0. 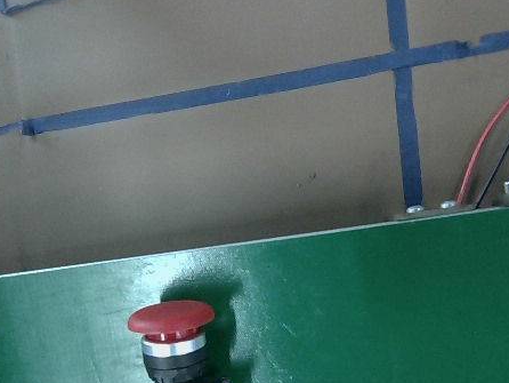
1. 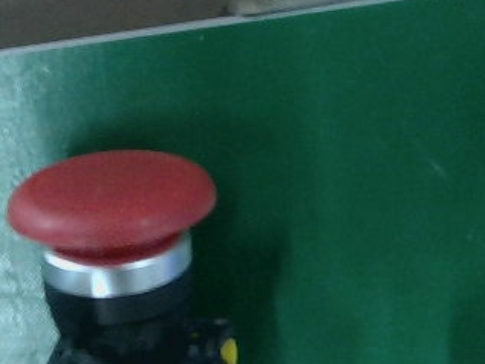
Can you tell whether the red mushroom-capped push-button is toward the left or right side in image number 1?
Left

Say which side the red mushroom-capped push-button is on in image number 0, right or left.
Left

